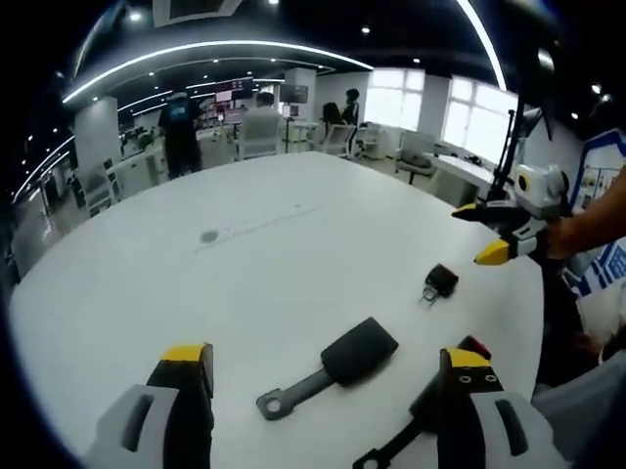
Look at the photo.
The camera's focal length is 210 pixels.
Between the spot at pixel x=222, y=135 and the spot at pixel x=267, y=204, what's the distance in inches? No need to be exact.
94 inches.

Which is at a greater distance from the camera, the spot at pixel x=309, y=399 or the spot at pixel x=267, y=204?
The spot at pixel x=267, y=204.

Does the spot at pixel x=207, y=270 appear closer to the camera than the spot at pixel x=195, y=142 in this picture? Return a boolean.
True

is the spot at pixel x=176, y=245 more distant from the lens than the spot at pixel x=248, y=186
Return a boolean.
False

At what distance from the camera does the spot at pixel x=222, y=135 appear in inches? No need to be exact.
82 inches.

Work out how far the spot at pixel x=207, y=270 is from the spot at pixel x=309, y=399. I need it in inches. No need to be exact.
9 inches.

